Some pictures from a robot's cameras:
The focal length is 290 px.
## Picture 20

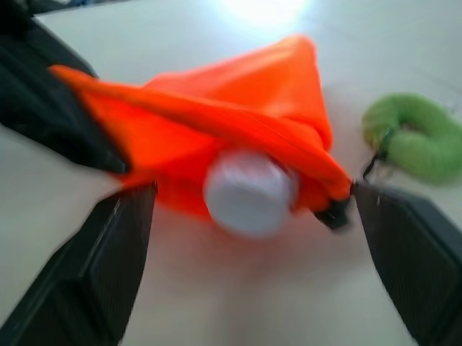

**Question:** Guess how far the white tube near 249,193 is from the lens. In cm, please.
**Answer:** 9.3 cm

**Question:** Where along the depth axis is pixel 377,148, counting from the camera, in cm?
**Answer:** 19.1 cm

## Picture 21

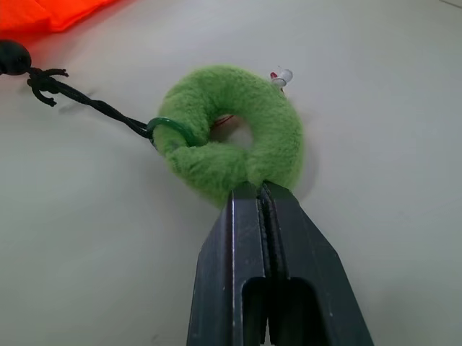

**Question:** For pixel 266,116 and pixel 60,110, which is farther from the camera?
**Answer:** pixel 60,110

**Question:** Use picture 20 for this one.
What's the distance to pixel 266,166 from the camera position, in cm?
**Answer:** 9.4 cm

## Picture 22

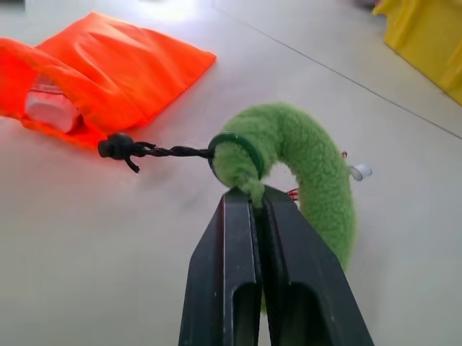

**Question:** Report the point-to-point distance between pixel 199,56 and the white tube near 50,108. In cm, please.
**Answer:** 14.4 cm

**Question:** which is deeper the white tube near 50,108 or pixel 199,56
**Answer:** pixel 199,56

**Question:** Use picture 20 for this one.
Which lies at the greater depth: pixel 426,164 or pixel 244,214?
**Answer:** pixel 426,164

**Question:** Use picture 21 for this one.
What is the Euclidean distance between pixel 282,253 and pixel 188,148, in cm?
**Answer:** 5.7 cm

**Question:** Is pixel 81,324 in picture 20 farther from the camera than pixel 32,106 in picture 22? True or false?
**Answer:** false

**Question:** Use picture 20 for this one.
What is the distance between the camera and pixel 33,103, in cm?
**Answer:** 8.5 cm

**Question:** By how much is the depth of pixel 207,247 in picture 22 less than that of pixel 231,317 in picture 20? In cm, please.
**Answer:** 4.9 cm

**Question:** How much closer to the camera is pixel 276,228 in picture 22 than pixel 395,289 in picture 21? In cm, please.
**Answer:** 2.3 cm

